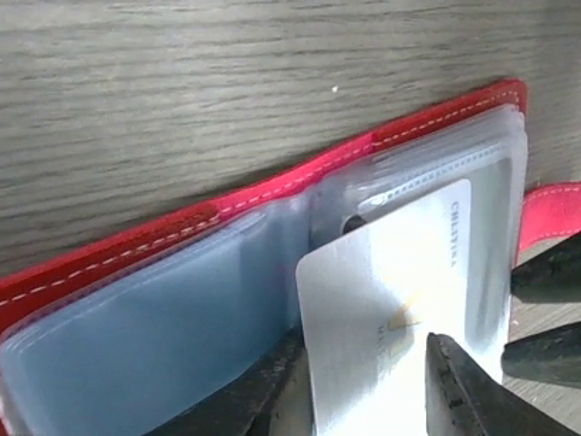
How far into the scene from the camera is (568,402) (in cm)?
28.6

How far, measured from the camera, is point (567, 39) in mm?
182

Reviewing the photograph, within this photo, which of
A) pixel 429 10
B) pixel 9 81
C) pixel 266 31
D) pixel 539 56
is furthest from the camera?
pixel 539 56

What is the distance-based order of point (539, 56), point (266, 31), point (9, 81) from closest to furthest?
point (9, 81)
point (266, 31)
point (539, 56)

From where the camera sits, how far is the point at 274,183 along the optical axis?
131 mm

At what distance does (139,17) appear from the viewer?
0.351 ft

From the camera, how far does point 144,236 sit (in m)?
0.12

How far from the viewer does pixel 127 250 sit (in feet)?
0.38

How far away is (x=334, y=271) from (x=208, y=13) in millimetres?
55

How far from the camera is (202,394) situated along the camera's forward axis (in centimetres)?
12.9

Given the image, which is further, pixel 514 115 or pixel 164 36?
pixel 514 115

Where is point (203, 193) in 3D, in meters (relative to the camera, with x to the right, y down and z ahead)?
(-0.016, -0.004, 0.125)

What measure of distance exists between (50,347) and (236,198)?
4.4 centimetres

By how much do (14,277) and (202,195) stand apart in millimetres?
36

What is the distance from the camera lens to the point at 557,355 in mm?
148

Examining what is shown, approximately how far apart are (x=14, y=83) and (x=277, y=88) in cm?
4.8

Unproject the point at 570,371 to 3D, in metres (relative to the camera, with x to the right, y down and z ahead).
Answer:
(0.073, 0.040, 0.149)

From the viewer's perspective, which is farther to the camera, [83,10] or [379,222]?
[379,222]

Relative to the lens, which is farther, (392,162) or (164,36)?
(392,162)

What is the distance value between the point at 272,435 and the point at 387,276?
58 millimetres

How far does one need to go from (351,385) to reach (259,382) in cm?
4.6

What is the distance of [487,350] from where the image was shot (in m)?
0.18

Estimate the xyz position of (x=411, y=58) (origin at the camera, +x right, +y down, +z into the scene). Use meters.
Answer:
(0.029, -0.037, 0.146)
